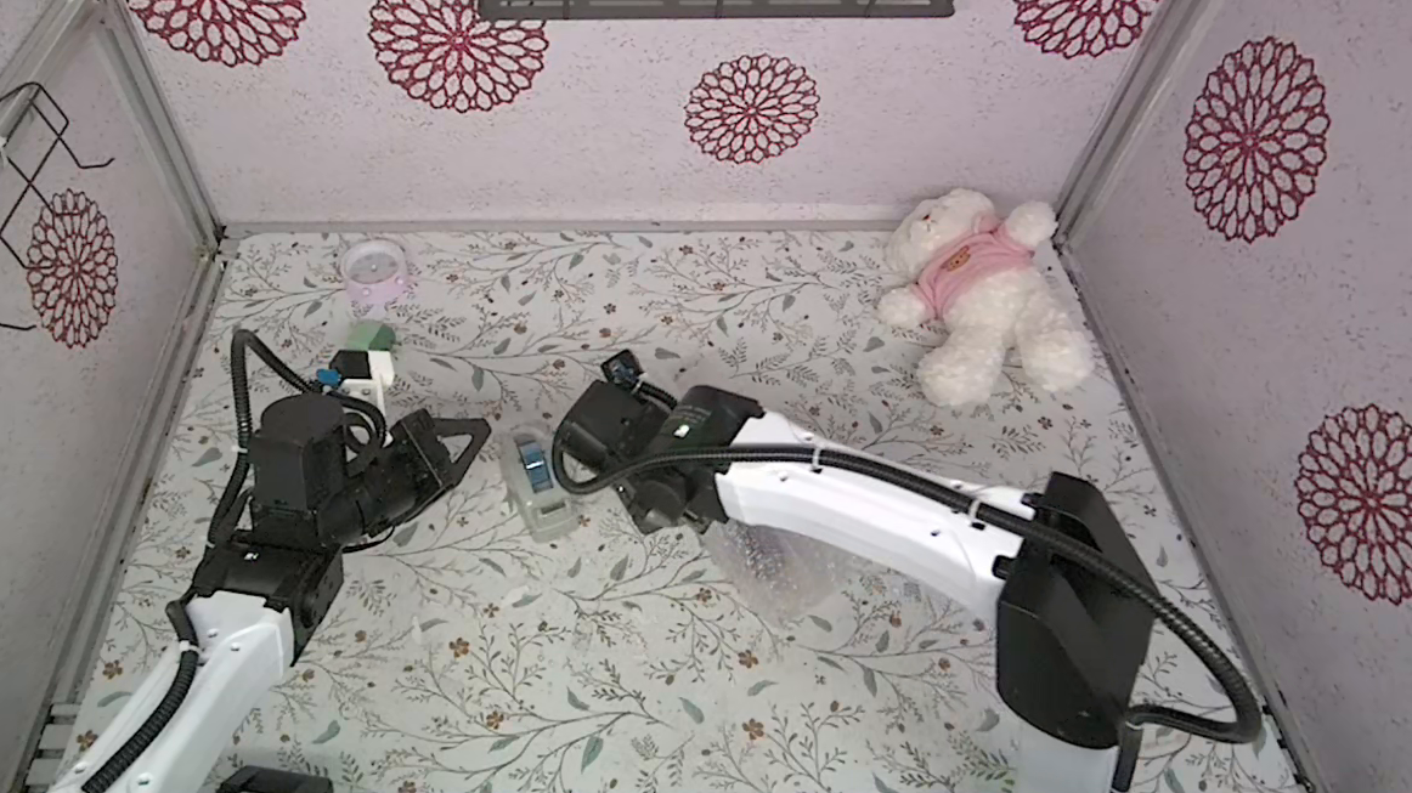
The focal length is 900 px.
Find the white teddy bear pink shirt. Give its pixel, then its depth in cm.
(970, 273), 107.0 cm
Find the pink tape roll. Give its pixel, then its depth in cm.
(379, 278), 115.1 cm
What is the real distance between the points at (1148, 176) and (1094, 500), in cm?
78.5
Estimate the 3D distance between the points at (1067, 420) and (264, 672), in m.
0.90
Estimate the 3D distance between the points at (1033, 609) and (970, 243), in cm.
72.4
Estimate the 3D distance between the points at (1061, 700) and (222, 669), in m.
0.47
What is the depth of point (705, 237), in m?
1.23
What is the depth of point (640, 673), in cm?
86.3
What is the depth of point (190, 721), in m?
0.49
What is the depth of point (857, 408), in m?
1.06
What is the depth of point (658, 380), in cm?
99.9
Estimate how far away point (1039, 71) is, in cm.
110.4
